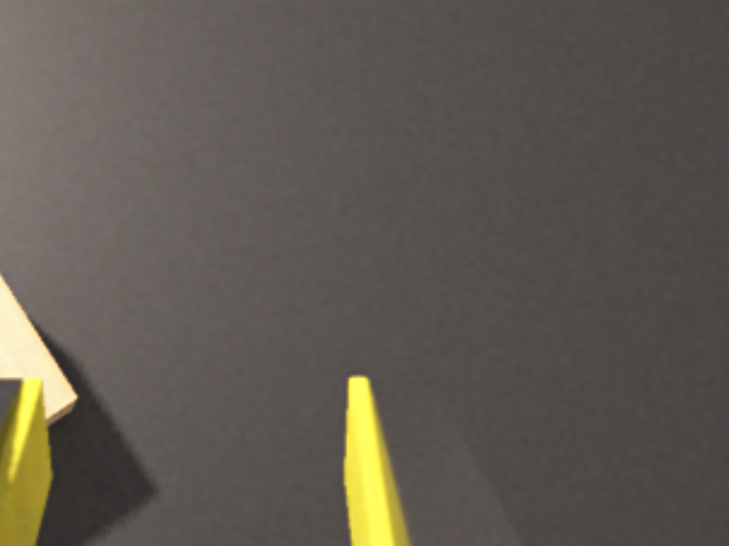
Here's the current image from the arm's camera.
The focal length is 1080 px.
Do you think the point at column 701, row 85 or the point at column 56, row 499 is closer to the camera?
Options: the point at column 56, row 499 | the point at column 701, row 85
the point at column 56, row 499
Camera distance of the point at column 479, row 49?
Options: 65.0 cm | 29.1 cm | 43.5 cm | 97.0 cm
29.1 cm
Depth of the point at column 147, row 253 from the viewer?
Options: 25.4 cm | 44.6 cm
25.4 cm
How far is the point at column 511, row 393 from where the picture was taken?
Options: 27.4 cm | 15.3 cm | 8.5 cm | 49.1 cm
27.4 cm
